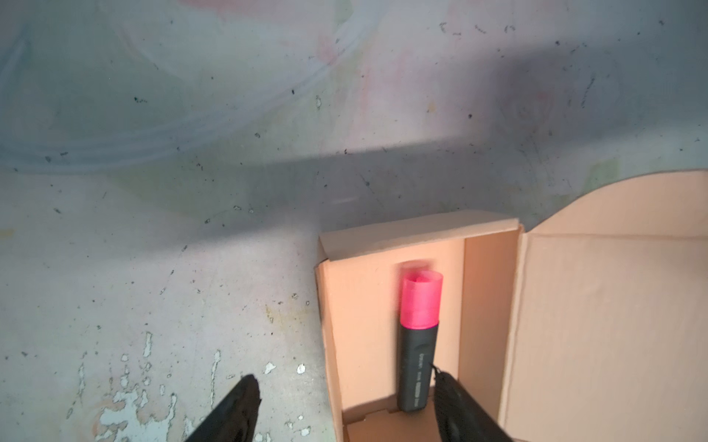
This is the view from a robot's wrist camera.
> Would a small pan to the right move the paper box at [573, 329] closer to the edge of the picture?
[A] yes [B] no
B
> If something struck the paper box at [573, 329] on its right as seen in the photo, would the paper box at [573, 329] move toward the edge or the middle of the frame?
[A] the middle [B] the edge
A
